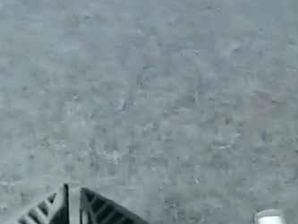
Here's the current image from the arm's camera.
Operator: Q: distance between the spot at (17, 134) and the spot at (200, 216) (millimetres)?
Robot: Close to 134 mm.
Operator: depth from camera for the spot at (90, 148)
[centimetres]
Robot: The depth is 26.8 cm.
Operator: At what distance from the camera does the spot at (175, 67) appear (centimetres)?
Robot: Its depth is about 32.0 cm.
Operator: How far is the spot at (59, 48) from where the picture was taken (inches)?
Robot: Looks like 12.9 in.
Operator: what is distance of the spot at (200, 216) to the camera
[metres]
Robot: That's 0.244 m.
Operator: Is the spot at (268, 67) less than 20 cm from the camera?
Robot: no
